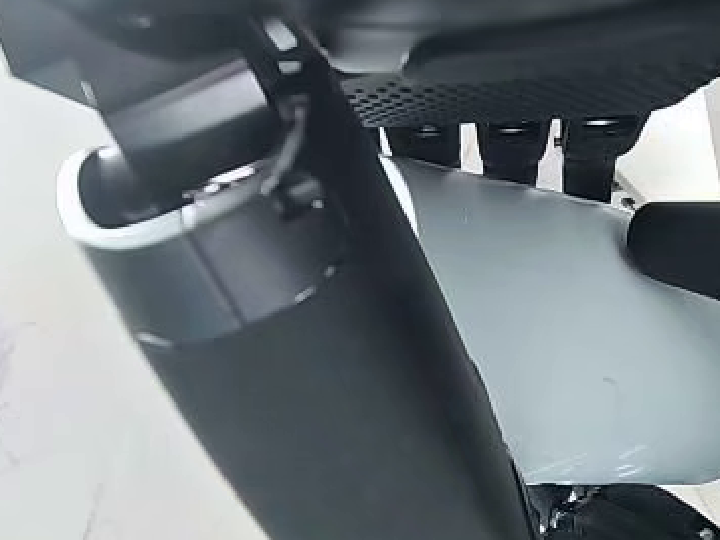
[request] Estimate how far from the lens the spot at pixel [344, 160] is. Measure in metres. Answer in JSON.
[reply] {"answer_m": 0.062}
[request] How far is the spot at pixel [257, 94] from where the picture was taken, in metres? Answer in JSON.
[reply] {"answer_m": 0.057}
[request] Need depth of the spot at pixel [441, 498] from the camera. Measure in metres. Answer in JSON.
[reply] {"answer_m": 0.076}
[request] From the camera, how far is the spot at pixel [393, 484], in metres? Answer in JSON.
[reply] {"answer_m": 0.073}
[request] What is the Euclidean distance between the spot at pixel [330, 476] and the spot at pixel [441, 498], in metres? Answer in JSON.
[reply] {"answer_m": 0.016}
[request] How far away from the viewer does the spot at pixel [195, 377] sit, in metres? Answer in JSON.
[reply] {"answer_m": 0.066}
